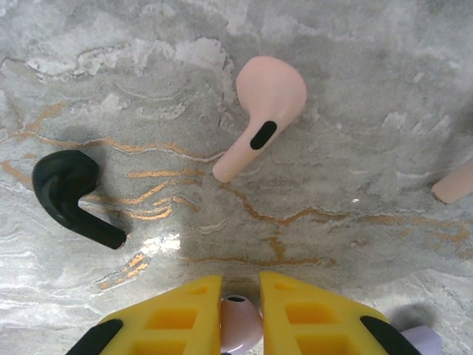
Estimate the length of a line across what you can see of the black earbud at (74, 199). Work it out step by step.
Actual size ≈ 2.6 cm
Opposite edges: (56, 152), (90, 239)
Size in the image = √((90 − 56)² + (239 − 152)²) = 93 px
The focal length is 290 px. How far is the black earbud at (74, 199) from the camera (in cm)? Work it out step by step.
Depth = focal length × actual size / size in the image = 290 × 2.6 / 93 = 8.1 cm
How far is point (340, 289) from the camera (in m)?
0.092
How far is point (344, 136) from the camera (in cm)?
7.5
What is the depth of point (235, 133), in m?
0.077
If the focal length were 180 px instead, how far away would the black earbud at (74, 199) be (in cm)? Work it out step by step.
Depth = focal length × actual size / size in the image = 180 × 2.6 / 93 = 5.0 cm
